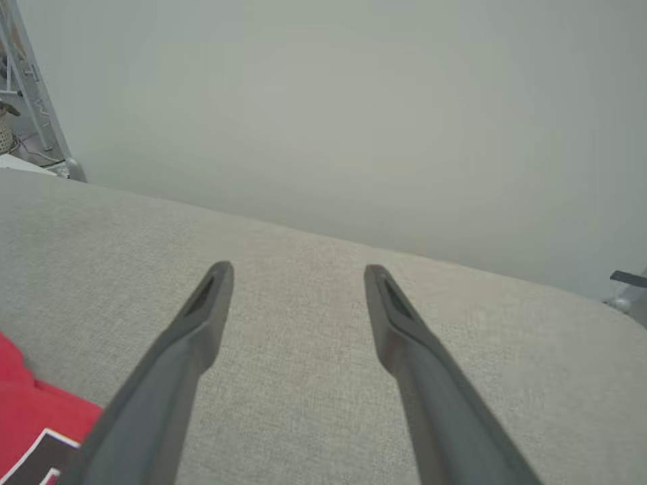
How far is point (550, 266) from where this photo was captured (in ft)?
1.976

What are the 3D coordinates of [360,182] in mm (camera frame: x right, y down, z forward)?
(62, -104, 590)

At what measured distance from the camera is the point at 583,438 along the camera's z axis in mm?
273

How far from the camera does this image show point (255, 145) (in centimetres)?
59.7

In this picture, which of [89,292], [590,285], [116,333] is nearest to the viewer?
[116,333]

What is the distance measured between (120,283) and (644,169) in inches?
26.55

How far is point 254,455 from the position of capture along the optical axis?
0.220 m

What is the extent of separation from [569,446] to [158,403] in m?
0.325

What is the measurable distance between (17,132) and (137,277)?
1713mm

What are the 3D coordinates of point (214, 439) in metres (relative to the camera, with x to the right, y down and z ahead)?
(-0.076, 0.138, 0.223)

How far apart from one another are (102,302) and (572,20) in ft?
1.964

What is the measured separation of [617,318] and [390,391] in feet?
1.039

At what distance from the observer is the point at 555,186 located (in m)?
0.521

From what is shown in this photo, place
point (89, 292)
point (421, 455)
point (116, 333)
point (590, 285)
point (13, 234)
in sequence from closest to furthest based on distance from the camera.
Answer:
point (421, 455) < point (116, 333) < point (89, 292) < point (13, 234) < point (590, 285)

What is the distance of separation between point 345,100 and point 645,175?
16.80 inches

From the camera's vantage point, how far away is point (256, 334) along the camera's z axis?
293 millimetres

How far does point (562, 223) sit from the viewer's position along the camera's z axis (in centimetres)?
55.3

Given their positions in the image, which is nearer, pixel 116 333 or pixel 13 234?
pixel 116 333

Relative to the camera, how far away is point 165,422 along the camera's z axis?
0.059 meters

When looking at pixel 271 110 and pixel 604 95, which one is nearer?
pixel 604 95

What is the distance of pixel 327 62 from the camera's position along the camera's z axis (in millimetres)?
486

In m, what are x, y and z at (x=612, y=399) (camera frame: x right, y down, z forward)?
(0.253, 0.138, 0.308)

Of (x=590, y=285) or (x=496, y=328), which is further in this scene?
(x=590, y=285)
